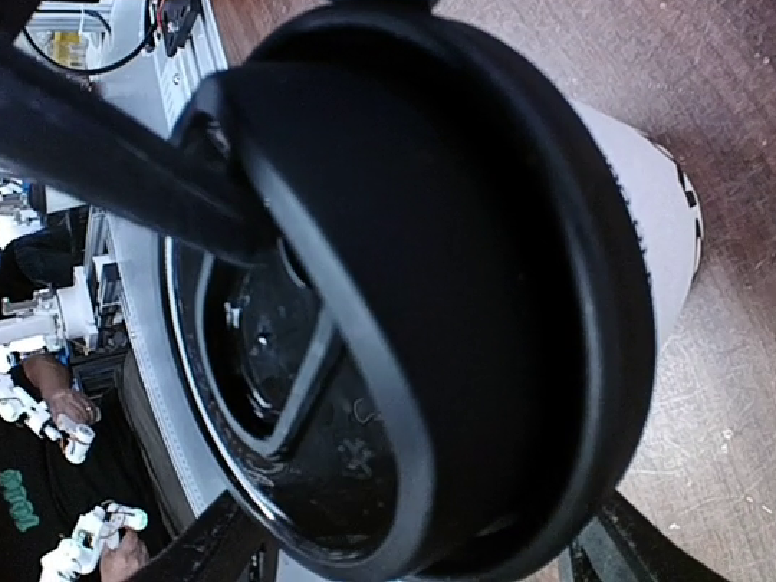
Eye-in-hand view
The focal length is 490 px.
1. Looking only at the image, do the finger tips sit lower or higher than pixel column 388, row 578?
higher
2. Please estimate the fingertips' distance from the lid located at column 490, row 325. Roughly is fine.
7 cm
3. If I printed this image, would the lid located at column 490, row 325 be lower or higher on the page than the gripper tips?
higher
